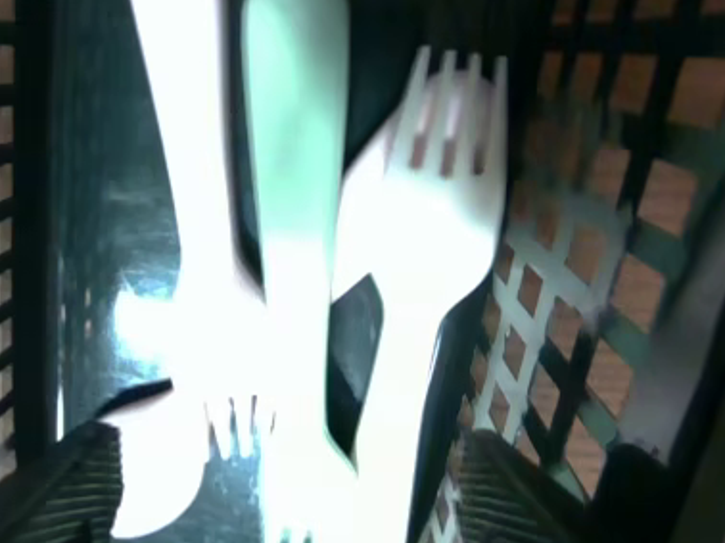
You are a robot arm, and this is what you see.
| tool tip to the white fork seen at (442, 208) | 6.4 centimetres |
